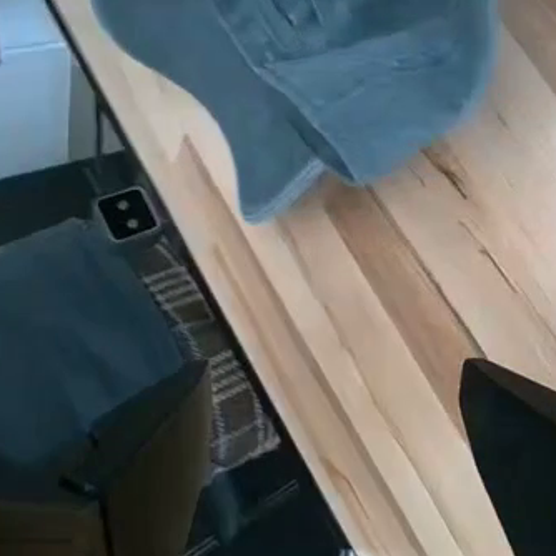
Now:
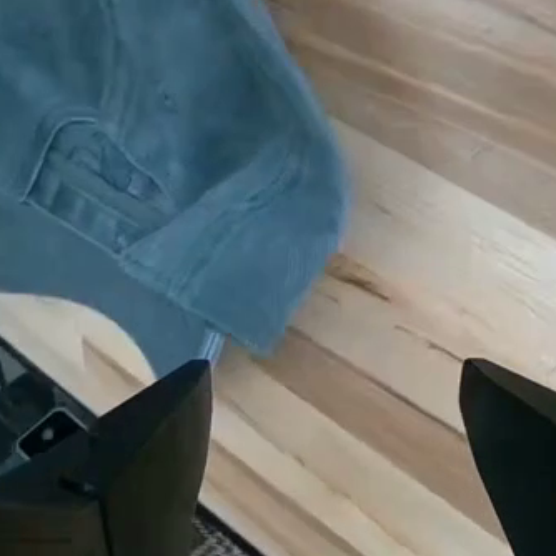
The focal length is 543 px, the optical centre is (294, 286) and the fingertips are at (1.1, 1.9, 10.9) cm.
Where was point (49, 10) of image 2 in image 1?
out of view
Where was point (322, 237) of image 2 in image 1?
[444, 115]
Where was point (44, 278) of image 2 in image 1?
[180, 63]
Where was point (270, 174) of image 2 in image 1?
[423, 47]
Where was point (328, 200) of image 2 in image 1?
[462, 86]
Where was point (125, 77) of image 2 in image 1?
out of view
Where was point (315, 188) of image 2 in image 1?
[456, 73]
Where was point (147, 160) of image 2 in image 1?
out of view
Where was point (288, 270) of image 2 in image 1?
[403, 129]
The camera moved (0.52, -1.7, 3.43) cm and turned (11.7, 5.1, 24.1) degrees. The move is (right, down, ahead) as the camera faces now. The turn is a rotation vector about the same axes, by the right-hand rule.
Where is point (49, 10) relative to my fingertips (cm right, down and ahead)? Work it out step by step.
In image 1: out of view, so can't triangulate
Estimated depth ≈ 18.8 cm
Right of the camera ≈ -8.6 cm
Down from the camera ≈ -9.7 cm
Offset = (right, down, depth) - fingertips = (-8.6, -9.7, 18.8) - (1.1, 1.9, 10.9) = (-9.7, -11.6, 7.9) cm
Between the fingers? no
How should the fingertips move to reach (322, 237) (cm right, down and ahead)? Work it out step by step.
In image 1: (444, 115)
Lens distortion: small
Corrected for the turn = (444, 115) rotated by (-11.7, -5.1, -24.1) degrees = (333, 197)
Shift in y = 197 - 237 = -40 px
Pixels from centre = 197 - 286 = -89 px
Depth = (focal length * move down - pixels from centre * move ahead) / shift = (543 * (-1.7) - (-89) * 3.43) / (-40) = (-923.1 - (-305.27)) / (-40) = -617.83 / (-40) = 15.4 cm
Right of the camera = (x - centre x) * depth / focal length = (322 - 294) * 15.4 / 543 = 0.8 cm
Down from the camera = (y - centre y) * depth / focal length = (237 - 286) * 15.4 / 543 = -1.4 cm
Offset = (right, down, depth) - fingertips = (0.8, -1.4, 15.4) - (1.1, 1.9, 10.9) = (-0.3, -3.3, 4.5) cm
Between the fingers? no
